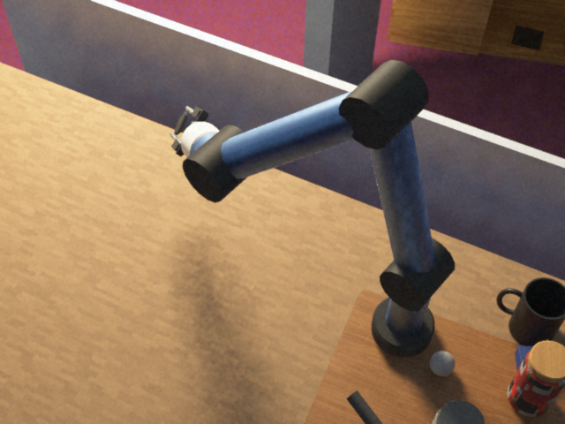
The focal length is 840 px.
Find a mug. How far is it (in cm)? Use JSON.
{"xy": [542, 302], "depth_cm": 150.7}
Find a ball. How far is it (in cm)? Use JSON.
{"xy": [442, 363], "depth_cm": 142.9}
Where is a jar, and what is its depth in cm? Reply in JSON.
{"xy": [538, 379], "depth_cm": 131.5}
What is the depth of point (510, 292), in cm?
145.4
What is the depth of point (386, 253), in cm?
160.6
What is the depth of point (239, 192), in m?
1.686
